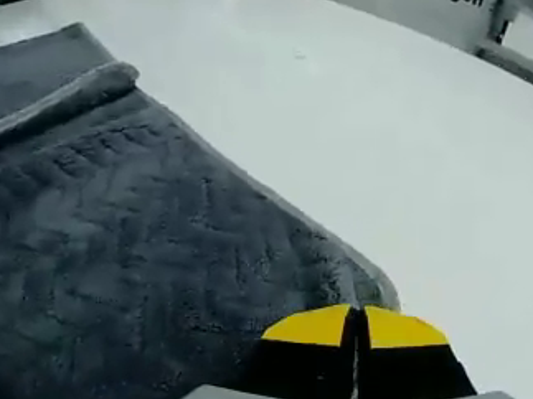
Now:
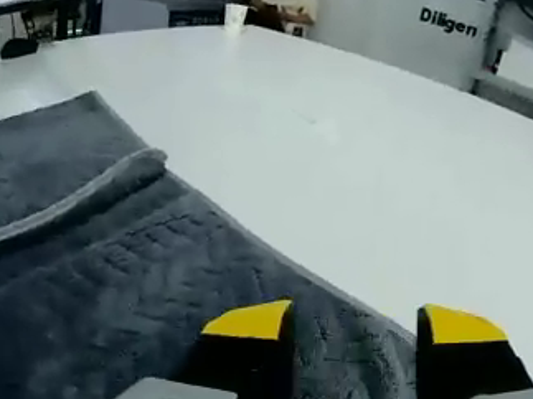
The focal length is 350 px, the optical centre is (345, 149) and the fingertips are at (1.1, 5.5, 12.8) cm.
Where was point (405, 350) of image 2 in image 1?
[363, 283]
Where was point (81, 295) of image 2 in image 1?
[22, 195]
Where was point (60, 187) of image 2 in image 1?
[27, 99]
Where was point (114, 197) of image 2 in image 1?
[77, 108]
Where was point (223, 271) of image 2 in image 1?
[173, 180]
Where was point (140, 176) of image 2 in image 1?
[107, 89]
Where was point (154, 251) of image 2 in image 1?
[105, 156]
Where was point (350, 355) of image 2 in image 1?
[296, 280]
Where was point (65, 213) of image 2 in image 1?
[26, 121]
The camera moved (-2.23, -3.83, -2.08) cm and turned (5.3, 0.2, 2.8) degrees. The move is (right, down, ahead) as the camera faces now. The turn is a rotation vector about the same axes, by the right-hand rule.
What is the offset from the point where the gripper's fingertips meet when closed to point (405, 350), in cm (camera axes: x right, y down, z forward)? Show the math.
In image 1: (363, 283)
Lens distortion: too large to triangulate
Depth ≈ 17.4 cm
Right of the camera ≈ 3.4 cm
Down from the camera ≈ 11.5 cm
Offset = (right, down, depth) − fingertips = (3.4, 11.5, 17.4) − (1.1, 5.5, 12.8) = (2.3, 6.0, 4.6) cm
If I closed now, would that point be between the fingertips? no
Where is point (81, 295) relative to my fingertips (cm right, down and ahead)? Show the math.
In image 1: (22, 195)
Lens distortion: too large to triangulate
Depth ≈ 14.4 cm
Right of the camera ≈ -15.1 cm
Down from the camera ≈ 8.4 cm
Offset = (right, down, depth) − fingertips = (-15.1, 8.4, 14.4) − (1.1, 5.5, 12.8) = (-16.2, 2.9, 1.6) cm
If I closed now, would that point be between the fingertips? no
